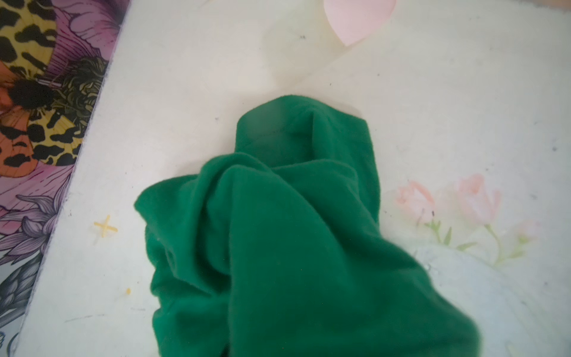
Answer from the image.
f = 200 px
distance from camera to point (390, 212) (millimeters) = 138
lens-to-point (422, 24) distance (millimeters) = 141
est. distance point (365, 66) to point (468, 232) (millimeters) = 125
